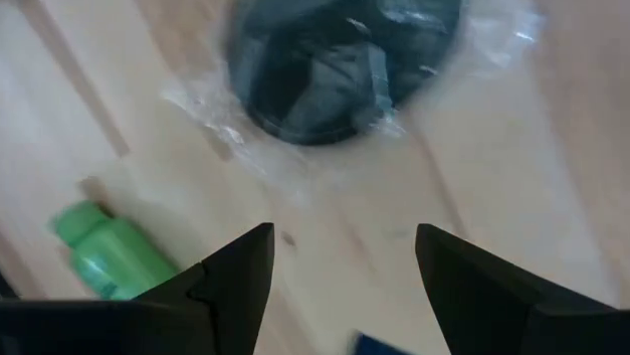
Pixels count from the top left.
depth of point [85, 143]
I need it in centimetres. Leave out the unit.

17.5

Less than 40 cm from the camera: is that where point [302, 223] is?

yep

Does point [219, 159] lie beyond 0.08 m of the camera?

yep

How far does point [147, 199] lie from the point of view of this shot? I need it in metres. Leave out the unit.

0.174

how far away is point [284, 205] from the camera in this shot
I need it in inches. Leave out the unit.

6.1

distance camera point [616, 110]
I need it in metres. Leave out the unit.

0.116

